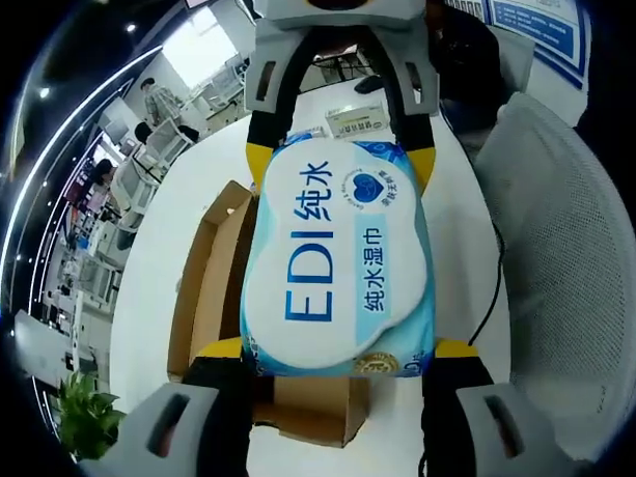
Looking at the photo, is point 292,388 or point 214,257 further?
point 214,257

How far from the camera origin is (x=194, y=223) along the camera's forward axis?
513 millimetres

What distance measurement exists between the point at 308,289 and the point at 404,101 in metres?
0.11

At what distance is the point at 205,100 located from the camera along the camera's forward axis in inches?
118.88

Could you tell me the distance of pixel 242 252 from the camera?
0.902 ft

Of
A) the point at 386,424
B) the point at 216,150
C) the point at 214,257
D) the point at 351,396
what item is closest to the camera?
the point at 351,396

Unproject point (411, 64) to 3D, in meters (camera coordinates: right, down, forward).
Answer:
(0.050, -0.099, 0.086)

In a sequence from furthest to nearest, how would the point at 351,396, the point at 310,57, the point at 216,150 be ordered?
the point at 216,150 > the point at 351,396 > the point at 310,57

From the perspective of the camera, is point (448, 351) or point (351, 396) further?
point (351, 396)

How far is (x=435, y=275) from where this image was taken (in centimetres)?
24.3

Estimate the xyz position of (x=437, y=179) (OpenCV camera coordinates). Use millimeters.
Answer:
(189, -95, 304)

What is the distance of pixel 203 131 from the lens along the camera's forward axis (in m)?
3.05

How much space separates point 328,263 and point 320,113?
0.57m

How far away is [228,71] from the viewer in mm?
2606

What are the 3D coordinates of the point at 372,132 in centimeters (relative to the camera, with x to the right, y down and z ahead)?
(11.2, -22.5, 41.2)

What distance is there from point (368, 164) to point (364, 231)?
3.7cm

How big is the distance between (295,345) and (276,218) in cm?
5.5

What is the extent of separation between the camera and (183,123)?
97.88 inches

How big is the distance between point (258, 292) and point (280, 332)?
18 millimetres

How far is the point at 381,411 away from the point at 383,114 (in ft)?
1.62

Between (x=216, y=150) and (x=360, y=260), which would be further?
(x=216, y=150)

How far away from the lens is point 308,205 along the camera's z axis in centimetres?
9.7

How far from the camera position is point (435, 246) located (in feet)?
0.85
